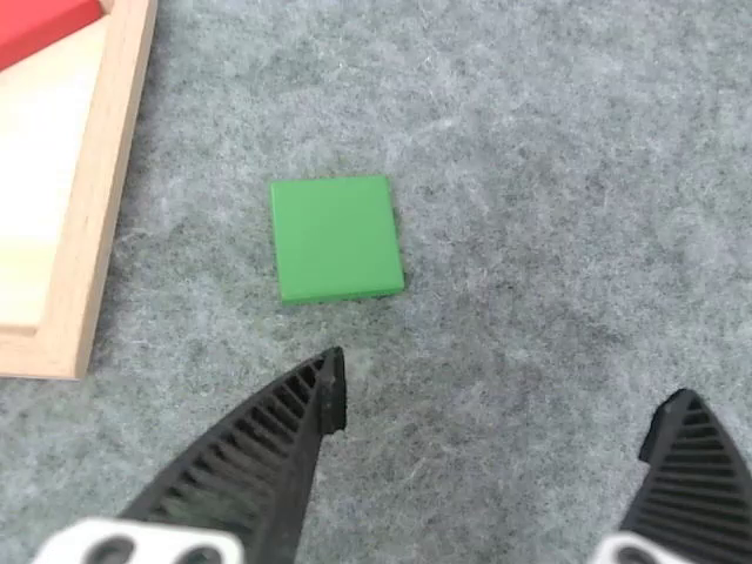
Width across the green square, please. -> 3.6 cm.
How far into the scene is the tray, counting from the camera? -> 14.5 cm.
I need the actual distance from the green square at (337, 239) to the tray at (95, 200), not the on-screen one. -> 6.6 cm.
